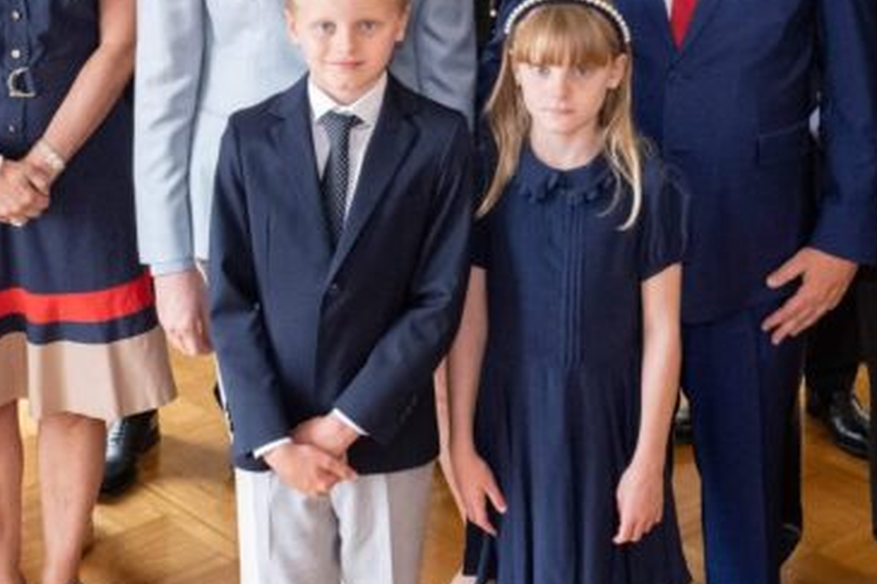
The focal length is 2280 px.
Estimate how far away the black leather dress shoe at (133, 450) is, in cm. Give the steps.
Opposite edges: (136, 414), (122, 496)
Physical size across the view ~ 17.0 cm
Apparent size = sqrt((136 - 122)**2 + (496 - 414)**2) = 83 px
Distance from the camera = focal length * physical size / apparent size = 2280 * 17.0 / 83 = 467.0 cm
